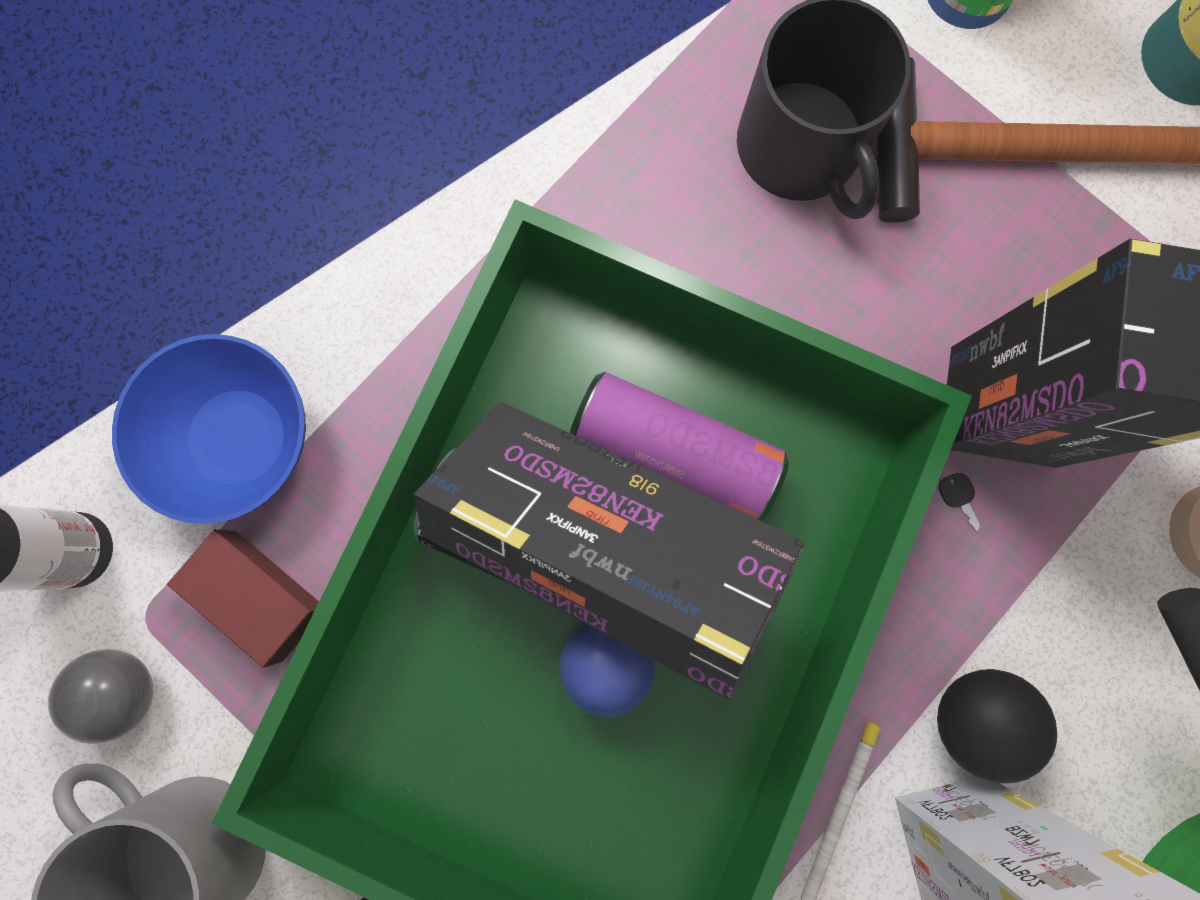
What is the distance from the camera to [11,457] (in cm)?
131.0

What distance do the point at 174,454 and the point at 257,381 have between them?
72 mm

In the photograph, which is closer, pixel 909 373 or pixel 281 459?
pixel 909 373

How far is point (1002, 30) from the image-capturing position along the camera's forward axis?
0.615 metres

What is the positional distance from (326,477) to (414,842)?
9.56 inches

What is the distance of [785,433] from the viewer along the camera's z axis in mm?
570

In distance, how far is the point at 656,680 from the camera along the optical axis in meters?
0.549

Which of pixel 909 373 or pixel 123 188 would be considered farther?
pixel 123 188

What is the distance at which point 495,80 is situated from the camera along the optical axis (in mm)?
1395

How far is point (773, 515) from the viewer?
56.3 centimetres

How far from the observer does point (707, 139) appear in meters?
0.601

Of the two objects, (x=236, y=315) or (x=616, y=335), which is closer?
(x=616, y=335)

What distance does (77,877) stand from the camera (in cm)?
48.4

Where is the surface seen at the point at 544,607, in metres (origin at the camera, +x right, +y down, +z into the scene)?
(-0.037, 0.104, 0.555)

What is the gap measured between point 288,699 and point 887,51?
53.1 centimetres

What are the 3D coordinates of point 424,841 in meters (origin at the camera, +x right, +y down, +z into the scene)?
(-0.112, 0.249, 0.535)

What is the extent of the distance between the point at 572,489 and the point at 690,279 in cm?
14.8

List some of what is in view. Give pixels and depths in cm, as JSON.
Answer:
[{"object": "key", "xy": [959, 495], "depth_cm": 56.5}, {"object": "bowl", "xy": [208, 429], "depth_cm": 56.9}]
